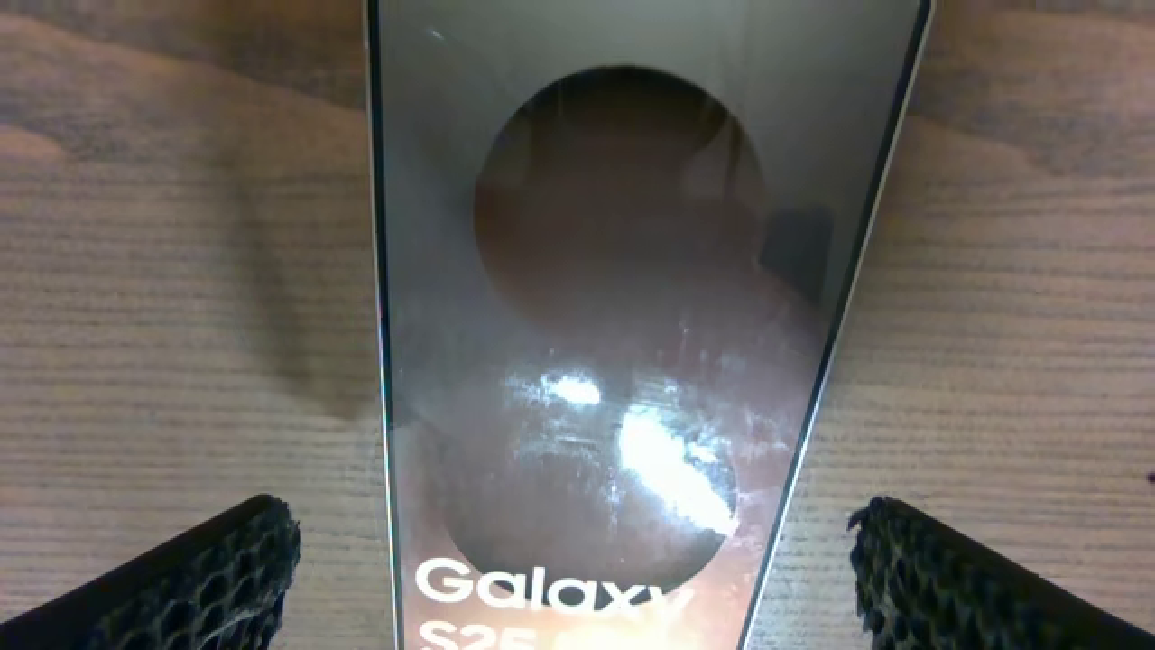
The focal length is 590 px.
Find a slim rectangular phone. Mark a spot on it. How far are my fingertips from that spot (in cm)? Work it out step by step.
Where the fingertips would meet: at (576, 532), depth ≈ 9.5 cm
Slim rectangular phone: at (632, 147), depth ≈ 8.5 cm
Forward = object depth − fingertip depth = 8.5 − 9.5 = -1.0 cm
Right of the fingertips ≈ 0.8 cm
Down from the fingertips ≈ -5.9 cm
Straight-line distance = √(forward² + right² + down²) = √((-1.0)² + 0.8² + (-5.9)²) = 6.0 cm
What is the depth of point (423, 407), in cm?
10.3
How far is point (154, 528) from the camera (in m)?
0.126
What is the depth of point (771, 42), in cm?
7.9
